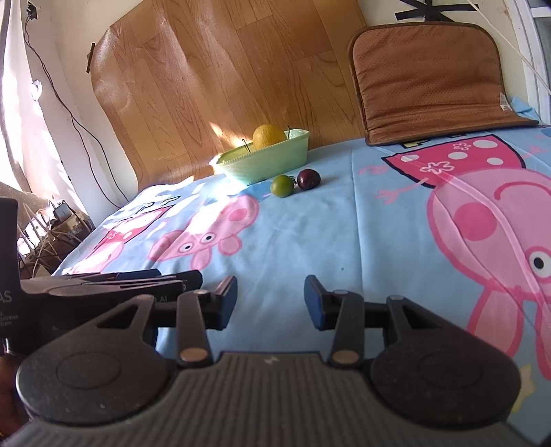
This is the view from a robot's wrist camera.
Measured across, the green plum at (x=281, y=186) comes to 0.030 metres.
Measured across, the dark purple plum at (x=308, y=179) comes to 0.031 metres.
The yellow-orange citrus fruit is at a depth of 0.440 metres.
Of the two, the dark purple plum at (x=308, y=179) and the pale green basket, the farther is the pale green basket.
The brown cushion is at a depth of 0.401 metres.
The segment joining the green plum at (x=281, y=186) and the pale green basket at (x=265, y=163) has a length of 0.109 metres.
